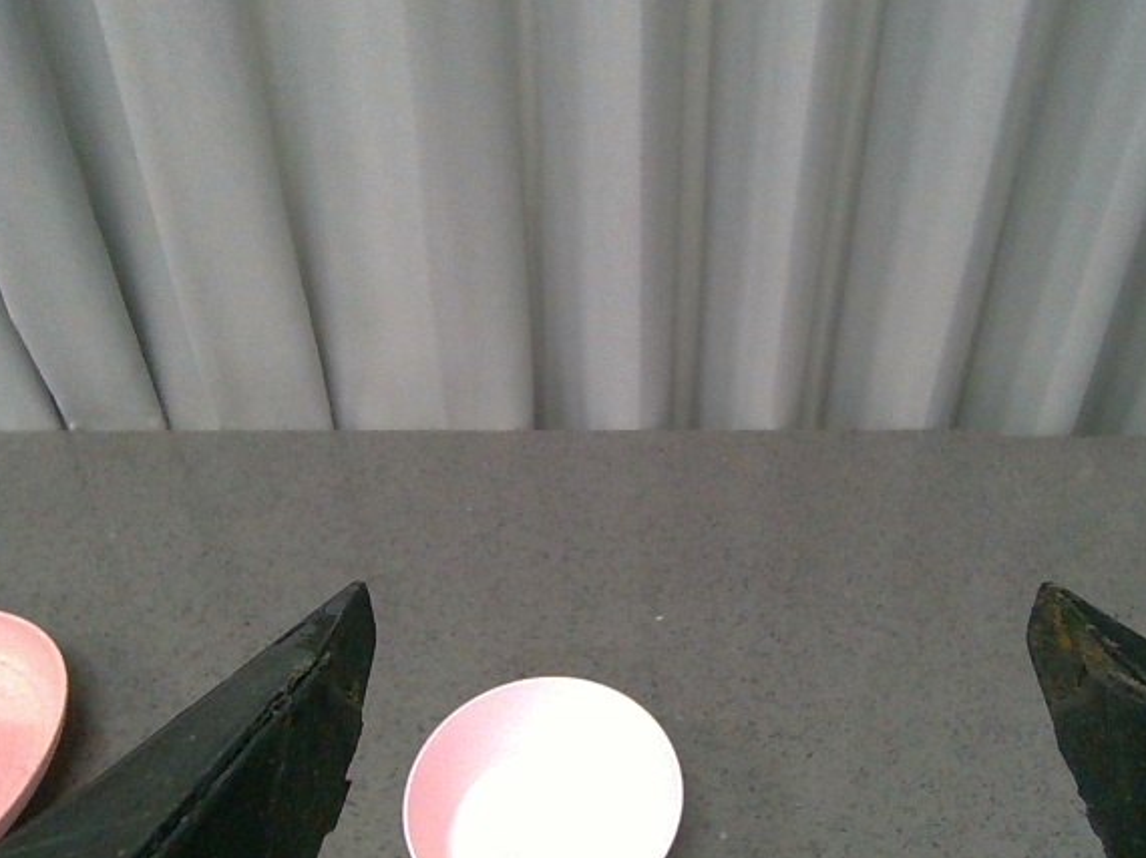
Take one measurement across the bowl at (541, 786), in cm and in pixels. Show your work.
True size ≈ 12.7 cm
Opposite edges: (407, 786), (684, 786)
Size in the image = 684 - 407 = 277 px
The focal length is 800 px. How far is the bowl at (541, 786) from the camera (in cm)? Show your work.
Distance = focal length * true size / size in the image = 800 * 12.7 / 277 = 36.7 cm
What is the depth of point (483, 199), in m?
0.59
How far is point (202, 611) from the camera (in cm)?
50.7
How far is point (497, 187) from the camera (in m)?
0.59
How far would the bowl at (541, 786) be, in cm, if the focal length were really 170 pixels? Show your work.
Distance = focal length * true size / size in the image = 170 * 12.7 / 277 = 7.8 cm
